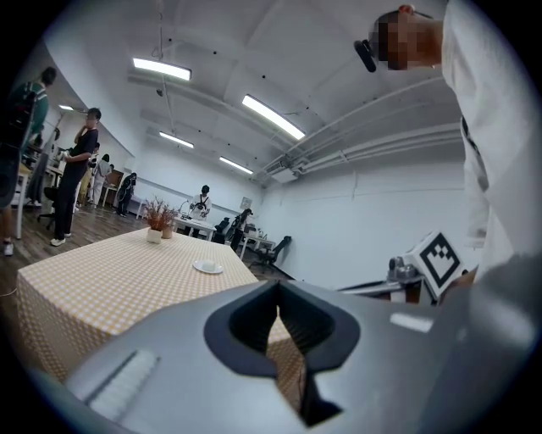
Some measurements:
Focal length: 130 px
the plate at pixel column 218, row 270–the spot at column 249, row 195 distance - 5.4 meters.
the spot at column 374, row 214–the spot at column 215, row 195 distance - 5.3 meters.
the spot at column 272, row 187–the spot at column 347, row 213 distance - 3.8 meters.
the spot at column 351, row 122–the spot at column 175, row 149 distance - 5.9 meters.
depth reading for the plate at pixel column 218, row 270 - 0.6 meters.
